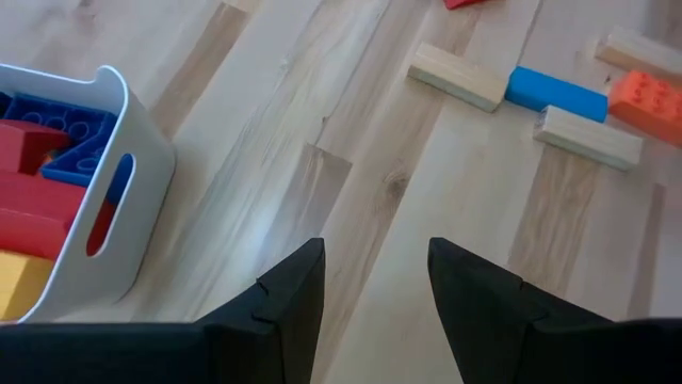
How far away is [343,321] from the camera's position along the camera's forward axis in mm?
231

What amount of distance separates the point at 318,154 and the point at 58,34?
233 millimetres

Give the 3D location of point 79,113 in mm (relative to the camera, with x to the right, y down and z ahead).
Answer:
(-172, -53, 222)

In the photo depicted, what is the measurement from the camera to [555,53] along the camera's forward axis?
29.5 cm

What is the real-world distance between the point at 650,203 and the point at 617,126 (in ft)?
0.215

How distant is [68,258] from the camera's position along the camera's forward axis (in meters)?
0.161

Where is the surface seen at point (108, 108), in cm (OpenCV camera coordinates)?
(-14.9, -5.4, 21.5)

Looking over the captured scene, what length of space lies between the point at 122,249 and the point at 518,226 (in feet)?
0.875

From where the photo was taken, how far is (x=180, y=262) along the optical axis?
0.235 metres

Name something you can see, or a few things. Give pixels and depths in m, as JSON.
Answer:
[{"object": "blue bar", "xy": [554, 95], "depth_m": 0.267}]

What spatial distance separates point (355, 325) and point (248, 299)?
7.05 inches

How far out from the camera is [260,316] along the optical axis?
60 millimetres

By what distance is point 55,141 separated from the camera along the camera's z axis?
0.212 meters

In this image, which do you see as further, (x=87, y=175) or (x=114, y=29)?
(x=114, y=29)

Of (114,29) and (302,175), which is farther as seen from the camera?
(114,29)

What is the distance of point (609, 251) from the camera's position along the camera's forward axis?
0.828 feet

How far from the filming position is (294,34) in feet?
0.939
